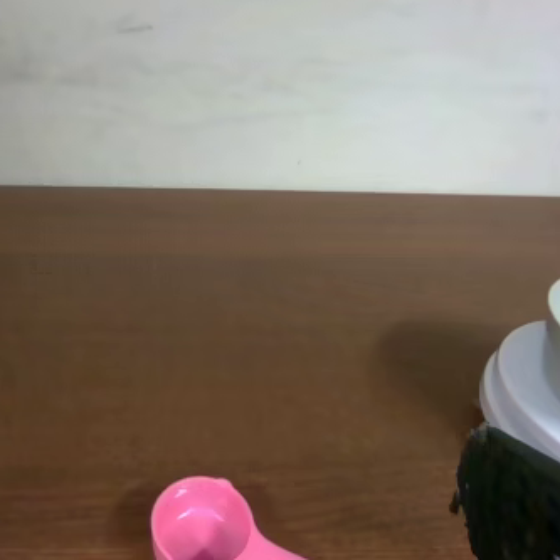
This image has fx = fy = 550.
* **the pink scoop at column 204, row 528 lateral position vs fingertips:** Left by 0.4 cm.
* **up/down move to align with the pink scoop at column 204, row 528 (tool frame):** Down by 16.0 cm.
